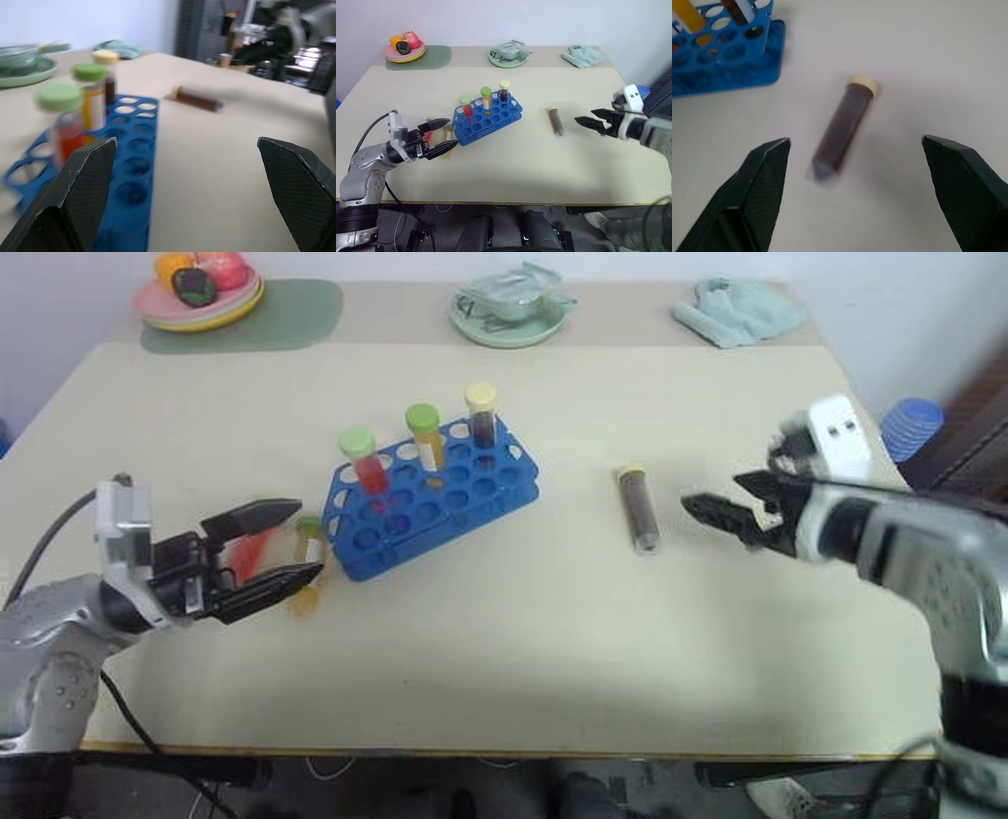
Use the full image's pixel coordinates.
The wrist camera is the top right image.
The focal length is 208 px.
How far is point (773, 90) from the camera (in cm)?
27.0
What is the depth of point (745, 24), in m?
0.26
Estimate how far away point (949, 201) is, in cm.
7.8
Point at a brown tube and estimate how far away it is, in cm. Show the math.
Pixel: (843, 126)
Edge pixels: (816, 180), (868, 76)
Size in pixels = √((868 - 816)² + (180 - 76)²) = 116 px
True size ≈ 11.8 cm
Distance from the camera = focal length · true size / size in pixels = 208 · 11.8 / 116 = 21.2 cm
